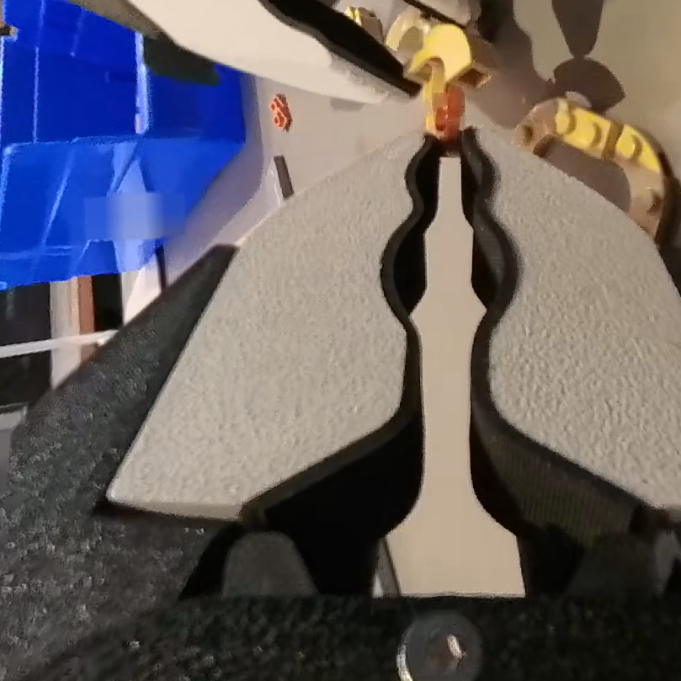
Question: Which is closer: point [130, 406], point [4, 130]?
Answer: Point [130, 406].

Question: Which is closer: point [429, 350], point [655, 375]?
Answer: Point [655, 375].

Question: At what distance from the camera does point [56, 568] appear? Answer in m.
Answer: It's 0.068m away.

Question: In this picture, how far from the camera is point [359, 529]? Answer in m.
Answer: The depth is 0.080m.

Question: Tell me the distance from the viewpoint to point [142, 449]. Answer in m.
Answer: The camera is 0.076m from point [142, 449].

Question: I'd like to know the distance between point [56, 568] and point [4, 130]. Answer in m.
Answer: The distance is about 0.581m.

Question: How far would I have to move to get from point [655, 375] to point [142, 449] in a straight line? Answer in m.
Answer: Roughly 0.054m in a straight line.

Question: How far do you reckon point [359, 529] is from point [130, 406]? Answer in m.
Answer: I'd say 0.028m.

